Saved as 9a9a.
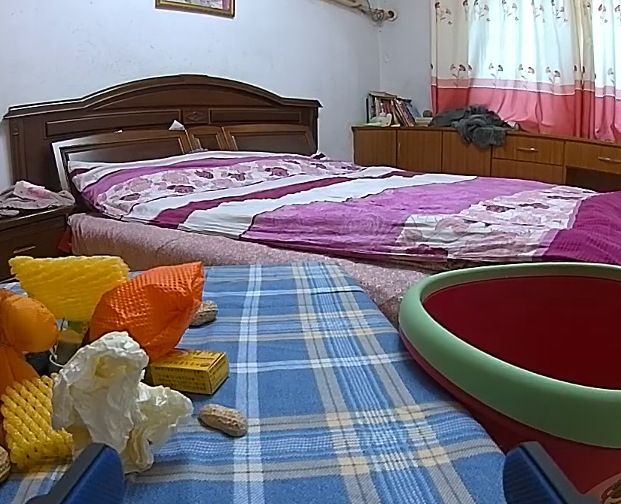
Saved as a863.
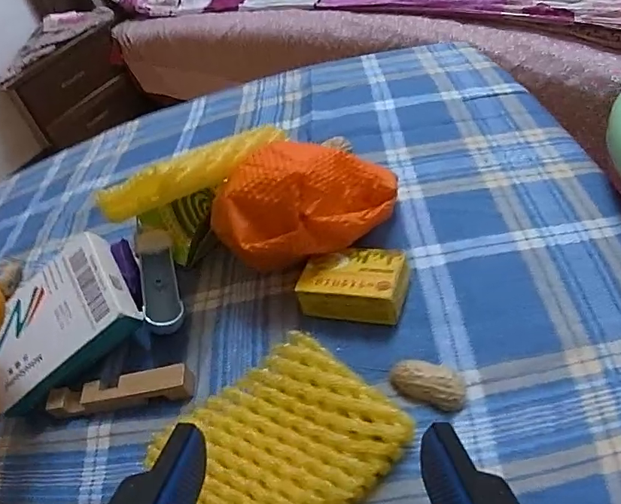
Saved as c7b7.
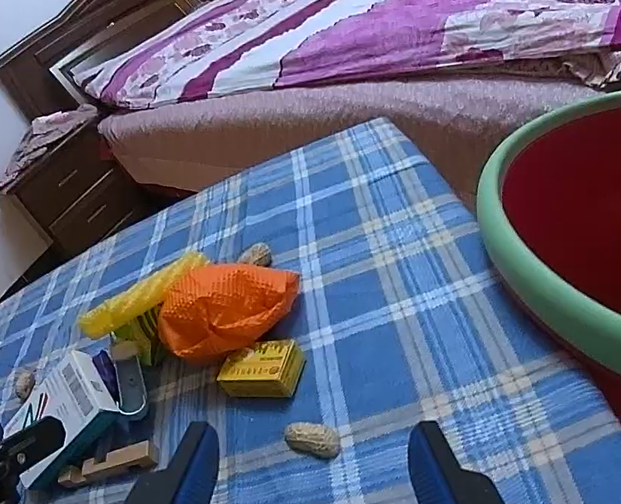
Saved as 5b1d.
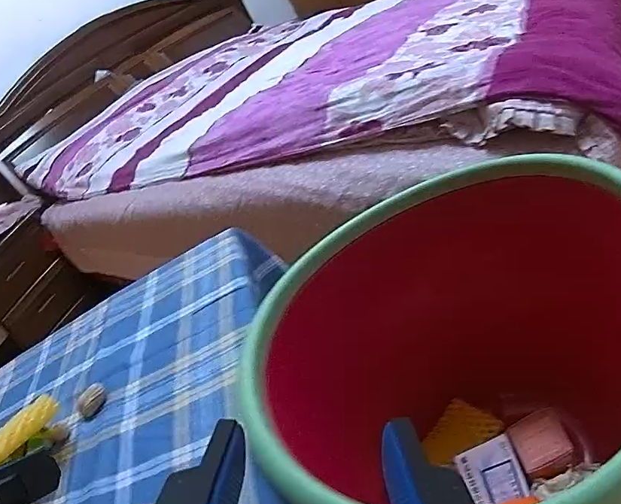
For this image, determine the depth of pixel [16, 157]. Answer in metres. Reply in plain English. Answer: The range from the camera to pixel [16, 157] is 1.75 m.
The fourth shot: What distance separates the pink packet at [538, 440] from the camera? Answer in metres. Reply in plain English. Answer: The distance from the camera to the pink packet at [538, 440] comes out to 0.32 m.
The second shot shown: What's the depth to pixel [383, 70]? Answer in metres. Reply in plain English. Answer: In camera coordinates, pixel [383, 70] has a depth of 0.35 m.
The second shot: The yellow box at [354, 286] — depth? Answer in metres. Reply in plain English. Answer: Relative to the camera, the yellow box at [354, 286] sits at a depth of 0.18 m.
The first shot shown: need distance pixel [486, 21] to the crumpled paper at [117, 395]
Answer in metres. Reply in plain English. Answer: distance from pixel [486, 21] to the crumpled paper at [117, 395] is roughly 3.71 m
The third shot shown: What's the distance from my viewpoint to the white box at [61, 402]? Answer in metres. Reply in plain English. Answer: The z-distance from the camera to the white box at [61, 402] is 0.24 m.
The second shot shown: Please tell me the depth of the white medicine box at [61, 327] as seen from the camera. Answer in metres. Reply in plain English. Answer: The white medicine box at [61, 327] has a depth from the camera of 0.18 m.
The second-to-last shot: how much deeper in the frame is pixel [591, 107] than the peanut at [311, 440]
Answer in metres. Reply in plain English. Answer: Pixel [591, 107] is farther from the camera than the peanut at [311, 440] by 0.09 m.
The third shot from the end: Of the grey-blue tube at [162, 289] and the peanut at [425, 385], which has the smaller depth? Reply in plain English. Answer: Of the two, the grey-blue tube at [162, 289] and the peanut at [425, 385], the one nearest the camera is the peanut.
